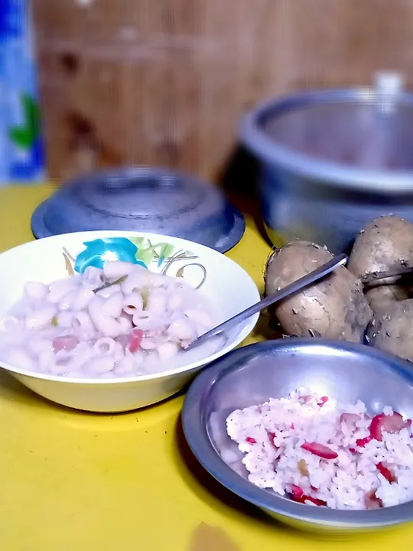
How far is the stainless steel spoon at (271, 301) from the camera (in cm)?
53.8
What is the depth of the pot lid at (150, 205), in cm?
80.6
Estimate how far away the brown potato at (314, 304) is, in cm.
55.9
